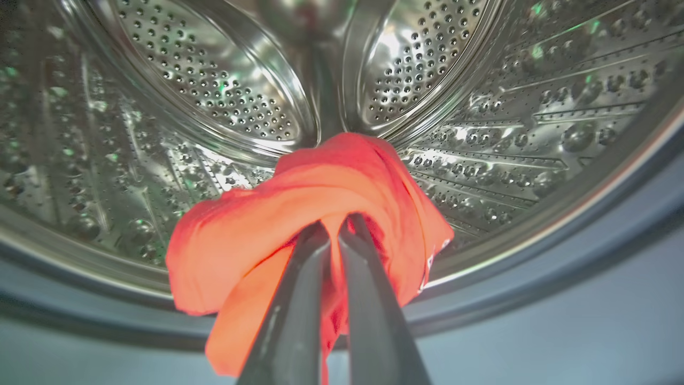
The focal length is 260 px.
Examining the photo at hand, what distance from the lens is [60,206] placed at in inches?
5.86

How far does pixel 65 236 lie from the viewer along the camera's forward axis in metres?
0.14

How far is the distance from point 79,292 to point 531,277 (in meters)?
0.27

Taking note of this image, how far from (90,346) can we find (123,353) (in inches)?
0.66

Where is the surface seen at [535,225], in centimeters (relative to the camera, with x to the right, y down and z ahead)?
(13.6, 2.8, 18.3)

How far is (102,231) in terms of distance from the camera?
0.546 feet

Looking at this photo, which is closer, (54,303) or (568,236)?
(54,303)

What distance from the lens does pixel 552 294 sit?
15.6 cm

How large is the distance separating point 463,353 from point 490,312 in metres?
0.03

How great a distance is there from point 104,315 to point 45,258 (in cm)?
4.3

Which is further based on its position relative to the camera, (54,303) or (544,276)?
(544,276)

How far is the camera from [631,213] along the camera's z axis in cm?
13.3

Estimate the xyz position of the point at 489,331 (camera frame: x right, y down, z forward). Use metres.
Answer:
(0.097, 0.095, 0.170)

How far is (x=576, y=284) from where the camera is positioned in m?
0.15

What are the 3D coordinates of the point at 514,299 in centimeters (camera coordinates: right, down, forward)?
(11.3, 7.4, 16.9)

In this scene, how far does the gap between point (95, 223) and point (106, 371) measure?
8.8cm

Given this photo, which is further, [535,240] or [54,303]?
[535,240]

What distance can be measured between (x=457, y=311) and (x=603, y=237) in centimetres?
10.0

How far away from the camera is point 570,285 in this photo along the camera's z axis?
150 mm

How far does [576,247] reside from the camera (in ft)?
0.50

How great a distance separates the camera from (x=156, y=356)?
0.492 ft
